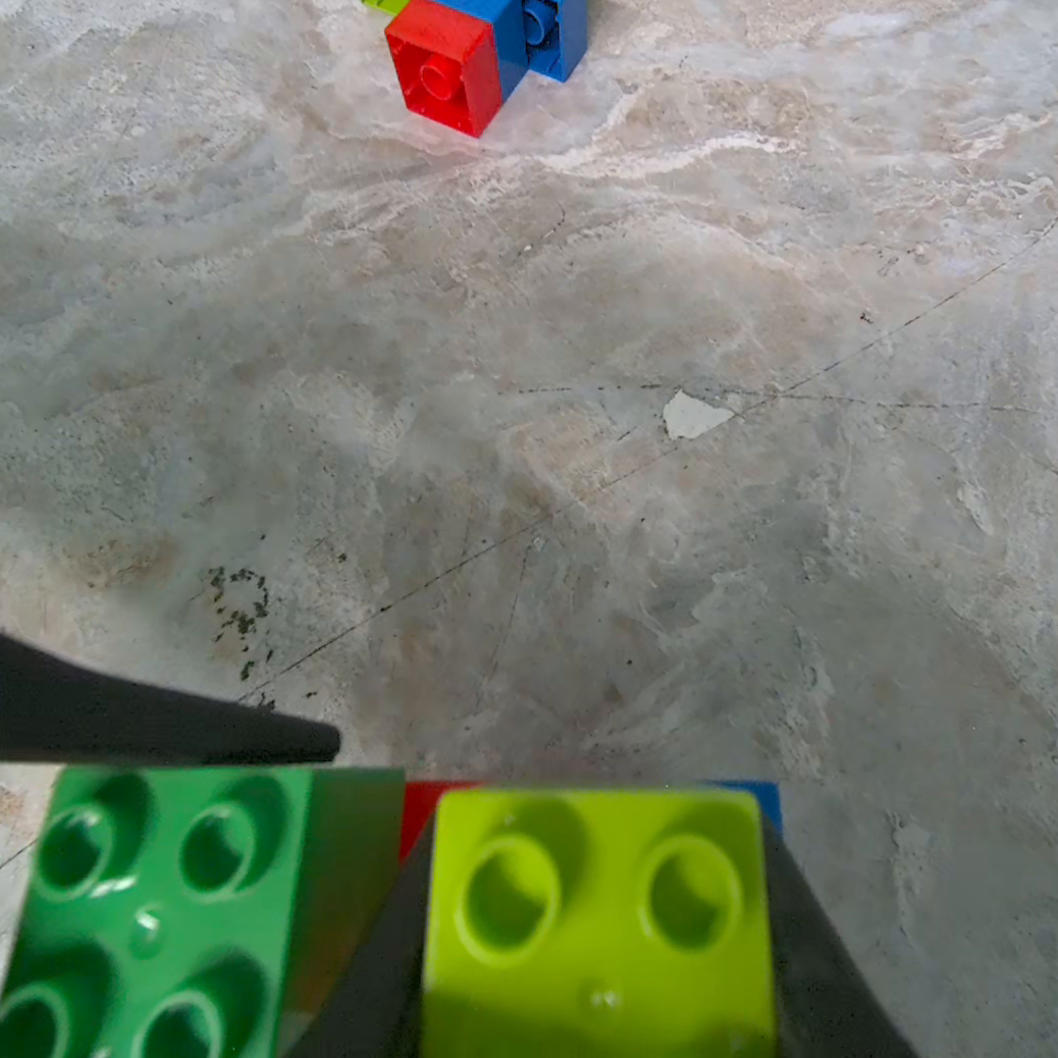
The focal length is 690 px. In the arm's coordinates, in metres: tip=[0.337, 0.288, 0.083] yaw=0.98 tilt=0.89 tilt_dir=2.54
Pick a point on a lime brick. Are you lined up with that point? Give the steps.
Lime brick: at (598, 895)
Spot straight below the gripper: (587, 831)
Error right in the image ~ 0.000 m
Error up in the image ~ -0.002 m
Image right, in the arm's axes = (cos(yaw), sin(yaw)) = (cos(0.98), sin(0.98)) = (0.557, 0.830)
Image up, in the arm's axes = (-sin(yaw), cos(yaw)) = (-0.830, 0.557)
Move = error right * image right + error up * image up = 0.000 * (0.557, 0.830) + (-0.002) * (-0.830, 0.557) = (0.002, -0.001) m
Goal = tip + move = (0.337, 0.288) + (0.002, -0.001) = (0.339, 0.287) m
Length of the move = sqrt(0.002**2 + (-0.001)**2) = 0.002 m
Lined up (within 0.02 m)? 0.002 < 0.02, so yes
